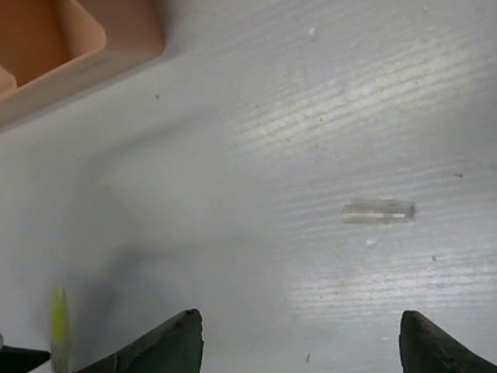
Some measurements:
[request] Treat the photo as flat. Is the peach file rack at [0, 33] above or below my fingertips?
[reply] The peach file rack at [0, 33] appears above the fingertips in the photo.
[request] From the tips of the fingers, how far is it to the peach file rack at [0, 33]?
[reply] It measures 270 millimetres.
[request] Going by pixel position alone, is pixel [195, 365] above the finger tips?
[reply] No.
